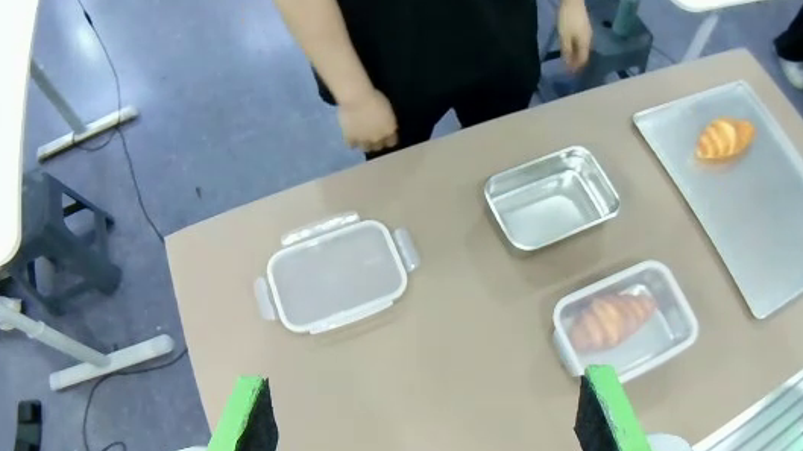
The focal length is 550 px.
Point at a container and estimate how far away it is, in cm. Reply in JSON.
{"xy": [545, 201], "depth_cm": 83.8}
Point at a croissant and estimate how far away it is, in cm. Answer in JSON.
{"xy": [724, 140], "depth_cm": 84.4}
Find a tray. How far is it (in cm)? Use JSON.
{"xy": [768, 217], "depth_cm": 82.9}
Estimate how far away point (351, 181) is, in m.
0.844
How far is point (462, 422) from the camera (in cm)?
69.3
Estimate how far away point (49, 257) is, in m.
1.446
